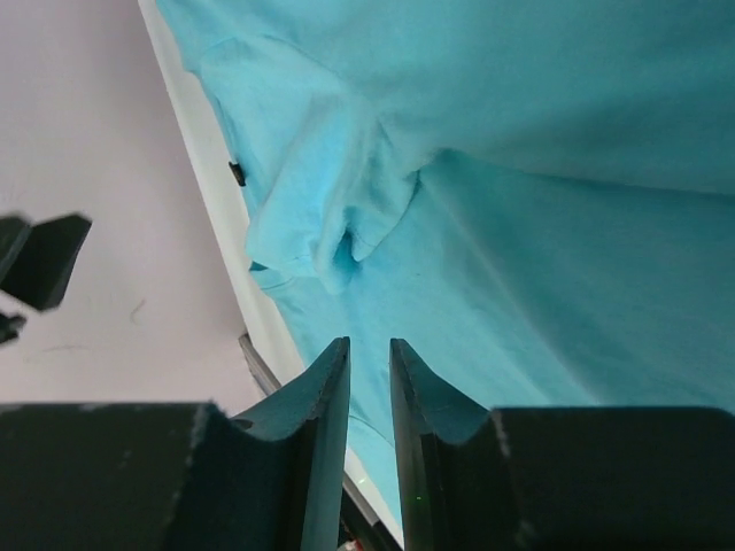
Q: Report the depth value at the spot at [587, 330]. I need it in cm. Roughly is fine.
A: 13 centimetres.
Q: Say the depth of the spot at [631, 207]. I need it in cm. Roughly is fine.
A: 10 centimetres.
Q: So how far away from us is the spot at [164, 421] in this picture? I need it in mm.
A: 36 millimetres.
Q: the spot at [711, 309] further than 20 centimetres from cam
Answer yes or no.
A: No.
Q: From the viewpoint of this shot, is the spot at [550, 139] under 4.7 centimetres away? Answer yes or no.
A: No.
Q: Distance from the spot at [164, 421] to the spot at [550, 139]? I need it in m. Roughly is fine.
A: 0.11 metres.
